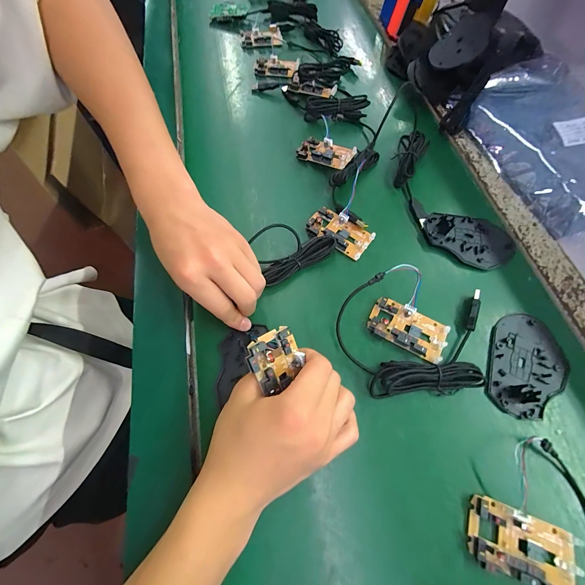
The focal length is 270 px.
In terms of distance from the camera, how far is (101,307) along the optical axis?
0.402 meters

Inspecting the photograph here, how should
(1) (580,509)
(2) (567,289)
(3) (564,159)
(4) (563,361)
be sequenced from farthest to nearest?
1. (3) (564,159)
2. (2) (567,289)
3. (4) (563,361)
4. (1) (580,509)

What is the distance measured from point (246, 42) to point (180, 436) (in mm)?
683

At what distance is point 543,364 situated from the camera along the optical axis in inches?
10.89

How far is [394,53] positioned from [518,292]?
49.9 centimetres

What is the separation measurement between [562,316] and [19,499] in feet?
2.092

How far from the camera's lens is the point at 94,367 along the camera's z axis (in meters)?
0.341

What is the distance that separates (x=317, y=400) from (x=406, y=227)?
0.829 ft

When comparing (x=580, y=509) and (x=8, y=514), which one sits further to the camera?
(x=8, y=514)

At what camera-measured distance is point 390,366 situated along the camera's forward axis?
254 mm

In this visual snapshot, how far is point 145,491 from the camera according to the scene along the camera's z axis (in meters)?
0.215

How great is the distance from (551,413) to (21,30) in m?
0.572

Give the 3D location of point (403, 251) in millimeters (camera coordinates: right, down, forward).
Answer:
(137, -50, 331)

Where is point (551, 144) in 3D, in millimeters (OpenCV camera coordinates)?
(356, -203, 370)

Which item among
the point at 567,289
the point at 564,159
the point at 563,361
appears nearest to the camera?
the point at 563,361

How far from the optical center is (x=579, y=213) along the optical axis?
33.8 cm

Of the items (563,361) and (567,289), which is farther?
(567,289)

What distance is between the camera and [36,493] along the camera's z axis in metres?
0.301

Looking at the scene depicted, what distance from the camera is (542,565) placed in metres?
0.207

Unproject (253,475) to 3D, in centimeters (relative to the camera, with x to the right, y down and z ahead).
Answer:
(-2.6, 12.5, 18.4)

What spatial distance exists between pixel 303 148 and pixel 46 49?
0.277 metres

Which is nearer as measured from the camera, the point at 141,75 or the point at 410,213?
the point at 141,75

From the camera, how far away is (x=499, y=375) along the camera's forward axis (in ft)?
0.886
